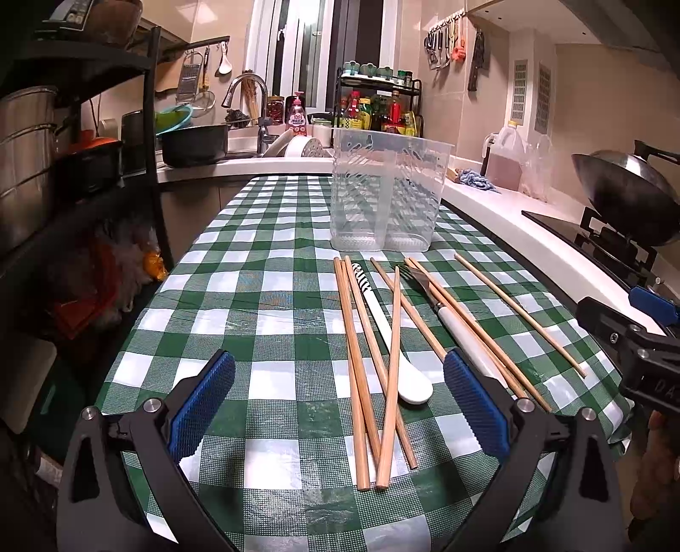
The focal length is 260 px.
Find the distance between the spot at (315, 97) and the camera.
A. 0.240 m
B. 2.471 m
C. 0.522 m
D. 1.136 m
D
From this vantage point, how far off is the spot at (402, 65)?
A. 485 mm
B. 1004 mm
B
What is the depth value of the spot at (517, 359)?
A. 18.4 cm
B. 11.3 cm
A
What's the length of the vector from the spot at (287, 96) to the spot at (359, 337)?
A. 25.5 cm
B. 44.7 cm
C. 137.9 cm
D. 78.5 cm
C
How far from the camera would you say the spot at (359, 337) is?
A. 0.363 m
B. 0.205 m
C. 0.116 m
B
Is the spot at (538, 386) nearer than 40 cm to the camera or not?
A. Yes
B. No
A
